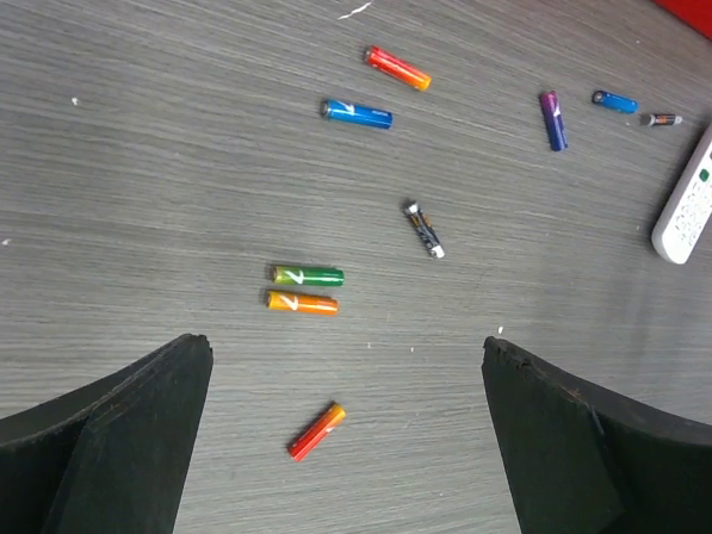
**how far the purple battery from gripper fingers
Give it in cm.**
27.7 cm.

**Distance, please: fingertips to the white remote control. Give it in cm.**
40.9 cm.

